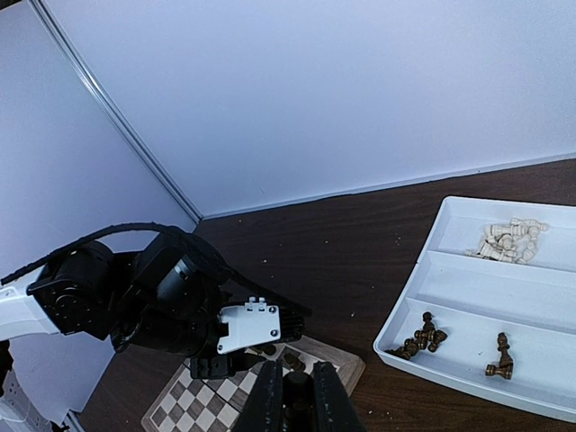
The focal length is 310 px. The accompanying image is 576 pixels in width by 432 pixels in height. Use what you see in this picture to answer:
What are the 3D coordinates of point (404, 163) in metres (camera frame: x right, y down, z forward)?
(0.228, -0.102, 0.589)

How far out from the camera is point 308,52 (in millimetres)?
503

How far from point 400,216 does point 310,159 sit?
9.59 inches

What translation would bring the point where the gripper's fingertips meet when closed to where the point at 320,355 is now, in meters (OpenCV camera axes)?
(0.036, 0.134, 0.282)

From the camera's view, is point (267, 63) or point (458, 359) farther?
point (267, 63)

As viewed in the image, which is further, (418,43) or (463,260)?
(418,43)

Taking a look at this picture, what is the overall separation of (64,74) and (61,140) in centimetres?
20.5

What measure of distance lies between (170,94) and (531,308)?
822mm

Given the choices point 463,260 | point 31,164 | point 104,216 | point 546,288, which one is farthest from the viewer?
point 104,216

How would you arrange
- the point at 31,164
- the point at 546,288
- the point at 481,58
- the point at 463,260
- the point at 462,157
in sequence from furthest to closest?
the point at 31,164
the point at 462,157
the point at 481,58
the point at 463,260
the point at 546,288

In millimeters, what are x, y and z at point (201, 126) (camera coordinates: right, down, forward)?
(-227, -216, 717)

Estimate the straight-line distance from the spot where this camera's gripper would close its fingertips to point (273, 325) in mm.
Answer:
214

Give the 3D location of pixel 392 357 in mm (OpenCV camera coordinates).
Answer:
(114, 164, 309)

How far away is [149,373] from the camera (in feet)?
1.726

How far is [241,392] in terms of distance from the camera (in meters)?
0.380

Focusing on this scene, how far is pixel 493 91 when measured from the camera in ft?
1.367

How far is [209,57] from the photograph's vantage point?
573mm

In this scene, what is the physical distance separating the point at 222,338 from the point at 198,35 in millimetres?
571

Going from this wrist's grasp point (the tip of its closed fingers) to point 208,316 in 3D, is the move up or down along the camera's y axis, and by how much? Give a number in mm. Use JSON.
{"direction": "down", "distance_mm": 50}

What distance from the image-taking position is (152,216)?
0.865 metres

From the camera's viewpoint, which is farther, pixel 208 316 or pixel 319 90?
pixel 319 90

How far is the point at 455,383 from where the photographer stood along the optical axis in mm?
259

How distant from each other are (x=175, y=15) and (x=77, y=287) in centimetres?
58.0

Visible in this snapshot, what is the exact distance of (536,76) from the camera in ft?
1.187

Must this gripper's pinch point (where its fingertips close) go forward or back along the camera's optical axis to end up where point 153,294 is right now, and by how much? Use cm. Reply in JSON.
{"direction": "forward", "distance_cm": 14.7}

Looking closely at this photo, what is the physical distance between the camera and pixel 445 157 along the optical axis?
0.540 metres

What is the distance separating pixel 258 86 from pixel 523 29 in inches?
20.06
